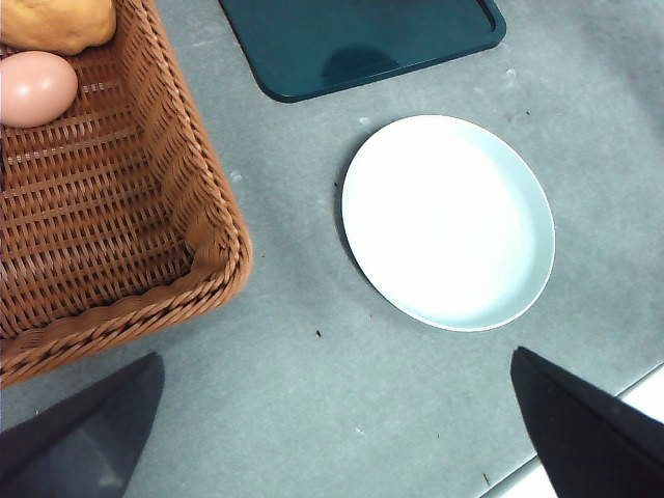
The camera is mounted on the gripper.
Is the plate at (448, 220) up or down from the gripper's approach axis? Down.
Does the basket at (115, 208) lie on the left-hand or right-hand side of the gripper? Left.
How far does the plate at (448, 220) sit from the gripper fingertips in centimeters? 29.2 cm.
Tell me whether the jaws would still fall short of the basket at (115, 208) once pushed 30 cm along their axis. No.
